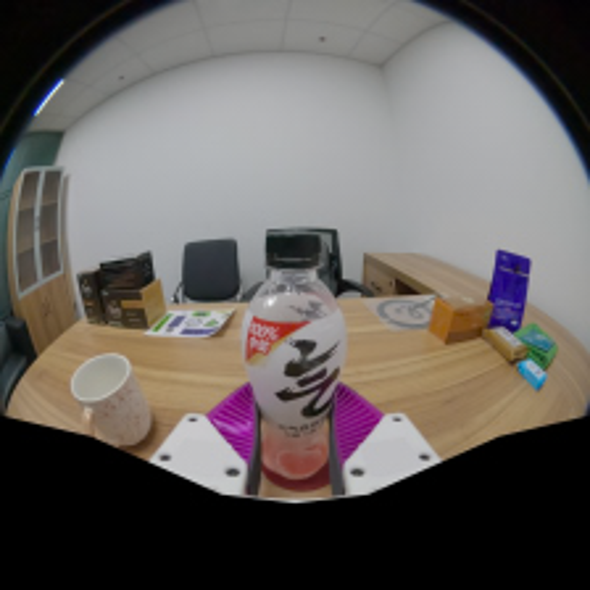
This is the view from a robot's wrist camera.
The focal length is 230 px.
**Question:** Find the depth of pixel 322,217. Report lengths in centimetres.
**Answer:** 160

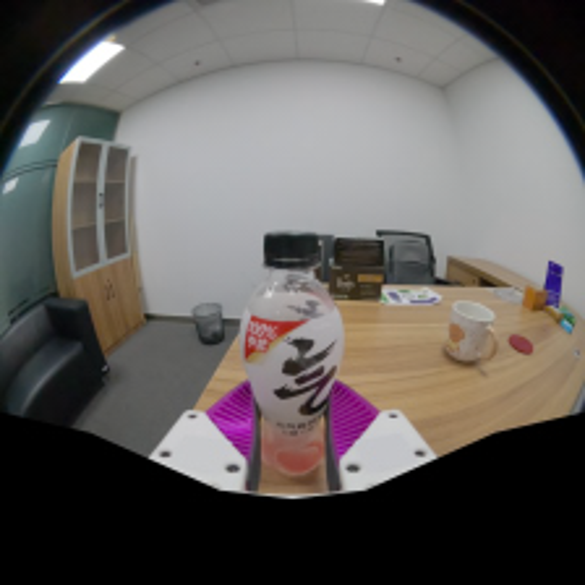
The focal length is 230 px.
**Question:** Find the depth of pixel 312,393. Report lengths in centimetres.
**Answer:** 10

